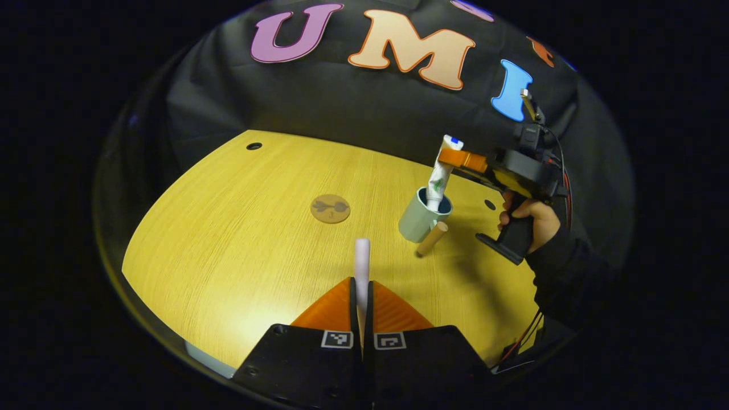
[request] In this picture, how far from the camera is the white toothpaste tube at [439, 177]?
[reply] I'd say 29.4 cm.
[request] i need the depth for the point at [364, 248]
[reply] Depth: 14.1 cm.
[request] How far is the wooden handle at [431, 239] from me, looking through this camera?
[reply] That's 30.4 cm.
[request] I'm trying to tell which is farther from the camera, the wooden desktop at [245, 250] or the pale toothbrush handle at [361, 262].
[reply] the wooden desktop
[request] Please compute the straight-line distance between the pale toothbrush handle at [361, 262] and the white toothpaste tube at [439, 177].
[reply] 23.3 cm or so.
[request] What distance separates the point at [308, 286] from the camera?
[reply] Close to 25.8 cm.
[request] Tell me if the point at [283, 276] is farther away than the round brown coaster at [330, 208].
[reply] no
